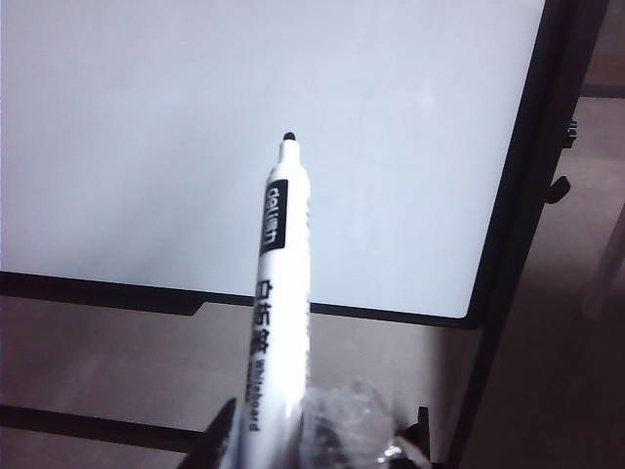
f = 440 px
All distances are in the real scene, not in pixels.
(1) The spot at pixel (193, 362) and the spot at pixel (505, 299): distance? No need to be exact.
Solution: 1.2 metres
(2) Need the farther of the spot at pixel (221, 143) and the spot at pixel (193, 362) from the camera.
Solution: the spot at pixel (193, 362)
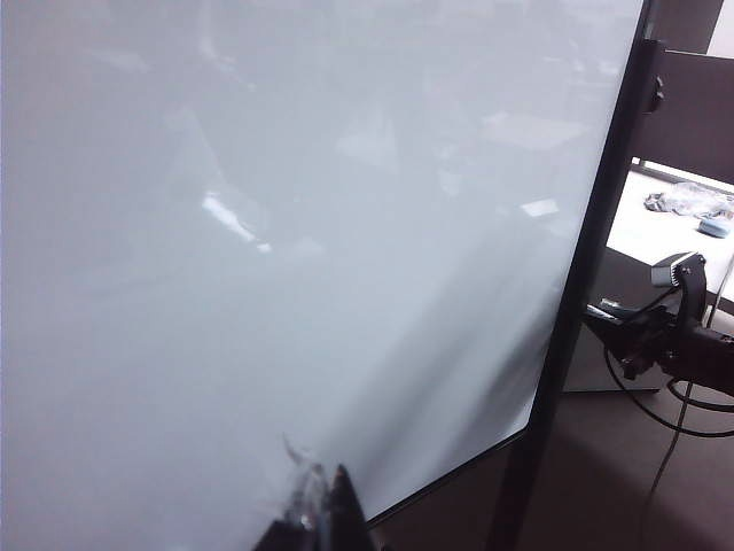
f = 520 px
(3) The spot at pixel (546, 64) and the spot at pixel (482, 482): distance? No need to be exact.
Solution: 1.3 metres
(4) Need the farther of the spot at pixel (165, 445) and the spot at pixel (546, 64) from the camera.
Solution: the spot at pixel (546, 64)
